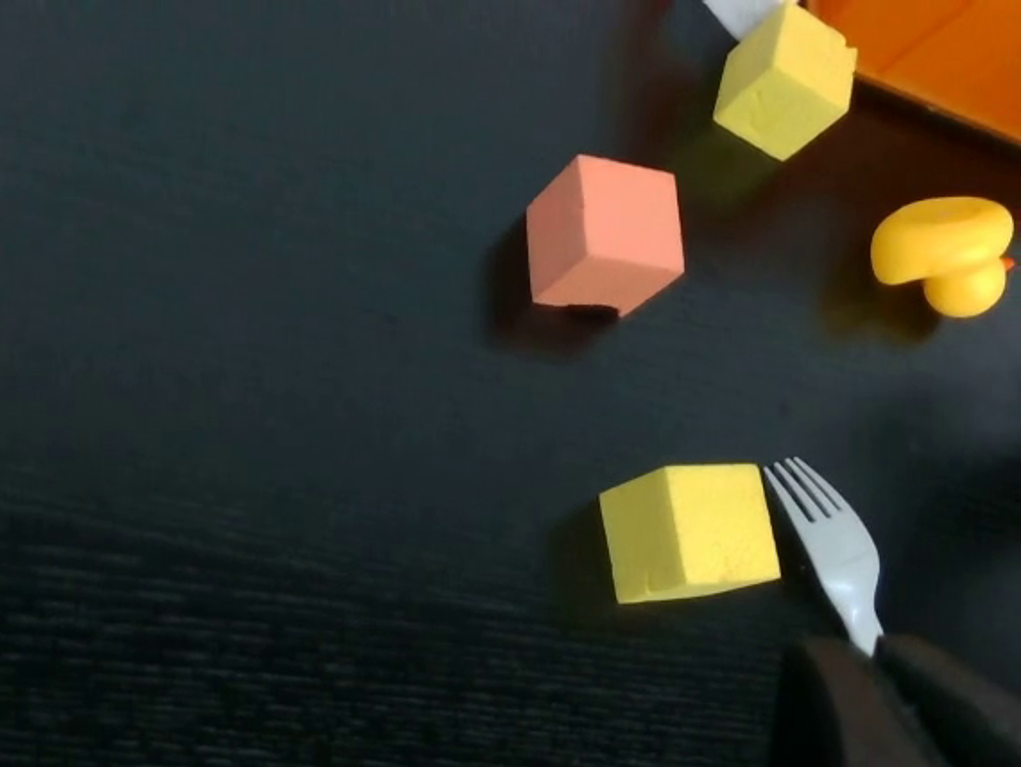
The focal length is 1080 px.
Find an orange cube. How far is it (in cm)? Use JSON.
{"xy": [604, 233], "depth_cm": 33.7}
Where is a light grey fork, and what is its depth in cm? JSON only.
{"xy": [835, 538], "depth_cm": 37.2}
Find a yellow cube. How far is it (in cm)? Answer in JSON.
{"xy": [688, 533], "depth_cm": 32.0}
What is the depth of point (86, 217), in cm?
31.1
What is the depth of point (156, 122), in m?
0.329
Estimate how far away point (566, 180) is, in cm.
35.0
